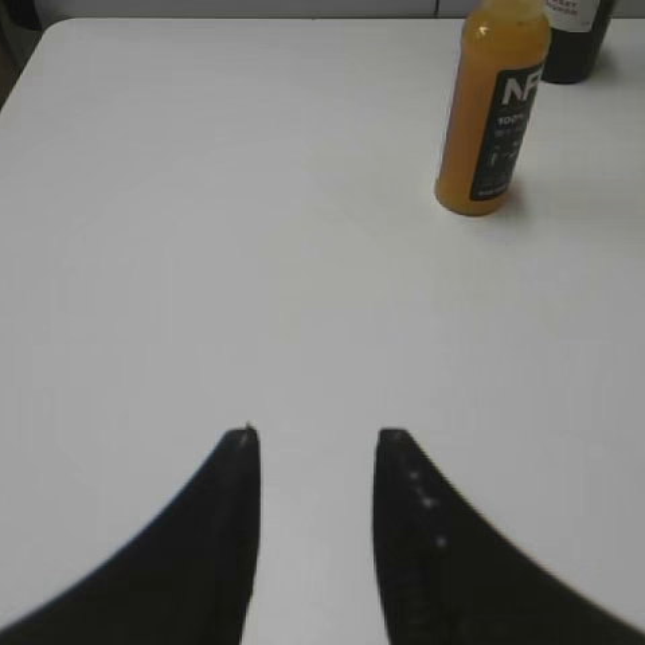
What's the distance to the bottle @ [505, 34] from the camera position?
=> 13.1 inches
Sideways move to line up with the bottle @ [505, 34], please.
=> right 3.8 inches
